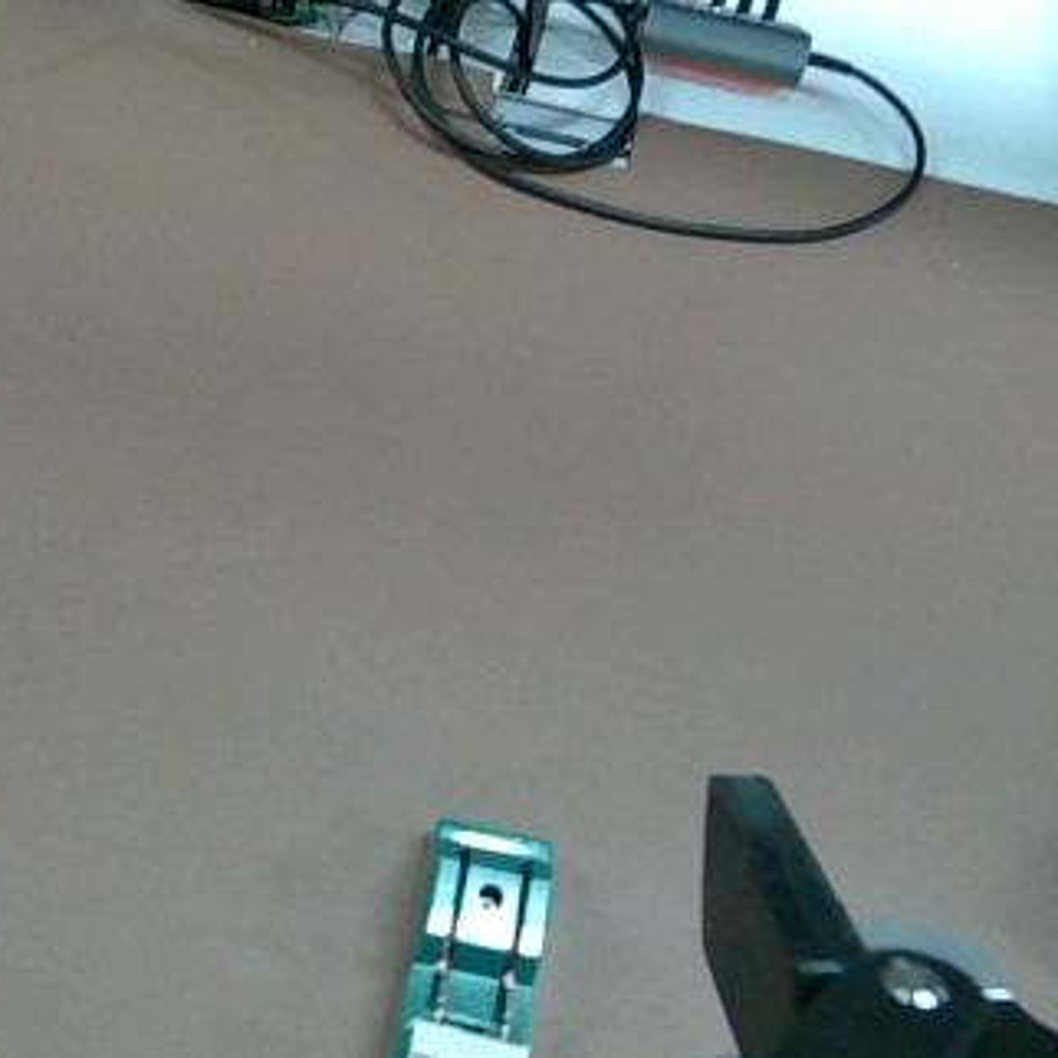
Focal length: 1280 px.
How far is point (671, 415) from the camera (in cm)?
59.6
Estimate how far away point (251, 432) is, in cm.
57.0
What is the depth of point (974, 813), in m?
0.506
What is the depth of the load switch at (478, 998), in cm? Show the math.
Real size ≈ 4.4 cm
Endpoints: (404, 985), (533, 1009)
Apparent size = √((533 − 404)² + (1009 − 985)²) = 131 px
Distance = focal length × real size ÷ apparent size = 1280 × 4.4 ÷ 131 = 43.0 cm
